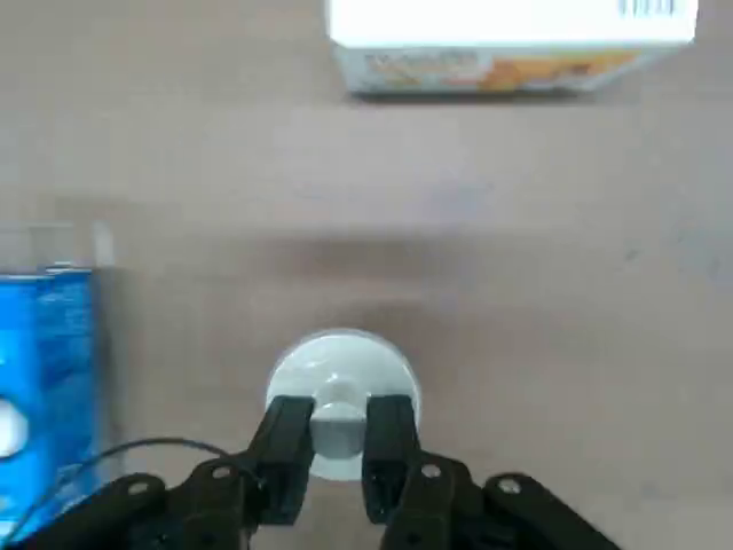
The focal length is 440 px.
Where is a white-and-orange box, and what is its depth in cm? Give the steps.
Pixel: (410, 46)
Opposite edges: (335, 46), (682, 46)
Apparent span = 682 - 335 = 347 px
True span: about 15.5 cm
Depth = focal length * true span / apparent span = 440 * 15.5 / 347 = 19.7 cm
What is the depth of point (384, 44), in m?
0.193
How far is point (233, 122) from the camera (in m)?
0.285
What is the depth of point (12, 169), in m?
0.289
